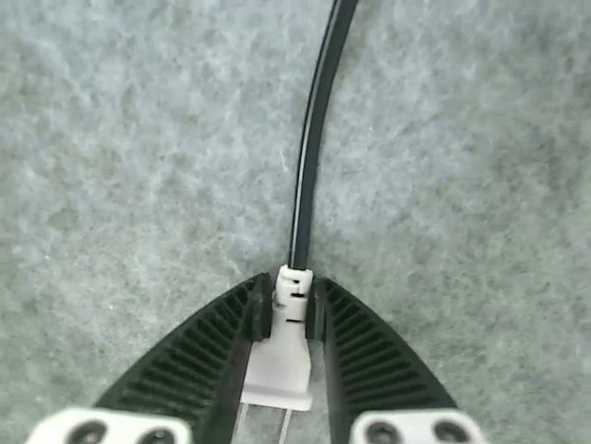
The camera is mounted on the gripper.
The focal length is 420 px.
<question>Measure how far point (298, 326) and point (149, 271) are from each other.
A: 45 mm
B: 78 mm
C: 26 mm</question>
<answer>A</answer>
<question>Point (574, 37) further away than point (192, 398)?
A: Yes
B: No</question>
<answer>A</answer>
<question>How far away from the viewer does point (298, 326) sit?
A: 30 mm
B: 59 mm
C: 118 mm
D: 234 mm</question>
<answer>C</answer>
